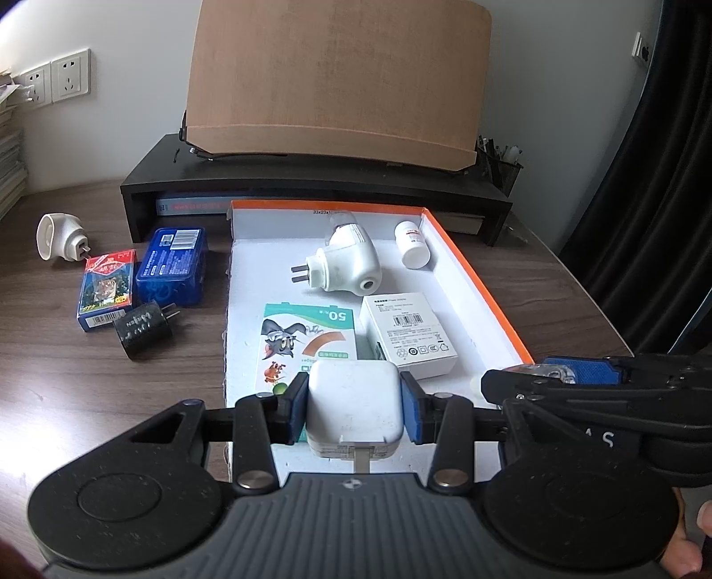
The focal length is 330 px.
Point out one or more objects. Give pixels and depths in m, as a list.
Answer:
- white labelled box [407, 332]: 0.262 m
- flat orange-edged cardboard tray [485, 294]: 0.287 m
- brown wooden counter [89, 383]: 0.197 m
- white charger [355, 403]: 0.128 m
- blue plastic case [173, 267]: 0.262 m
- green plaster box [307, 338]: 0.233 m

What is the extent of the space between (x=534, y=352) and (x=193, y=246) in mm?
361

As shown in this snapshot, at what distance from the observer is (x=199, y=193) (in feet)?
1.19

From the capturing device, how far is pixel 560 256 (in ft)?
2.53

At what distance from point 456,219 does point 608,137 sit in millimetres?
602

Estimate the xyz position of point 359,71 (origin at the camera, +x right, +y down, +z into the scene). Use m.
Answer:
(0.006, -0.284, 0.334)

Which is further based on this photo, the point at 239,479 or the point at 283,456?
the point at 283,456

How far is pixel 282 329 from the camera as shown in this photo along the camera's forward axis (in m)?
0.23

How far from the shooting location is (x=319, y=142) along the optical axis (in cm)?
36.0

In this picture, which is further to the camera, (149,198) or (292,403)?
(149,198)

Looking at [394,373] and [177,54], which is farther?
[177,54]

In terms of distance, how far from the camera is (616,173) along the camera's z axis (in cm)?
56.1

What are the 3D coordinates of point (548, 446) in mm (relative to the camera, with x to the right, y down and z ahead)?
(46, 34, 64)

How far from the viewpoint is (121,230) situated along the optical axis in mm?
340

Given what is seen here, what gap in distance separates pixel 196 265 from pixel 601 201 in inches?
33.59

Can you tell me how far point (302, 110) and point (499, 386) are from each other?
1.180 feet

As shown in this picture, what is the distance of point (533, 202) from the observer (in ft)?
2.25

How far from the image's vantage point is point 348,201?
0.38 metres
